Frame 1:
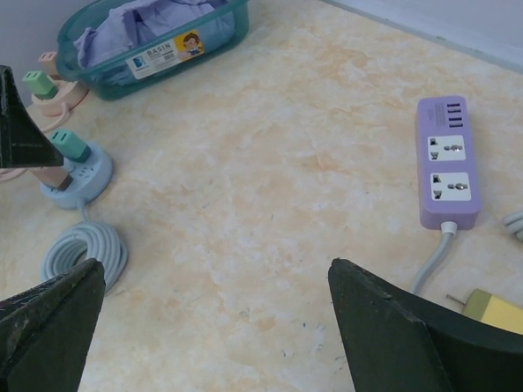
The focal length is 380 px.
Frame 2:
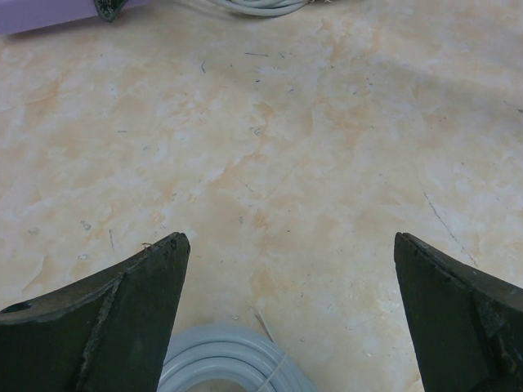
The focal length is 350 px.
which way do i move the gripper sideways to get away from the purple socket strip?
right
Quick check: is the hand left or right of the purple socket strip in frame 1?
left
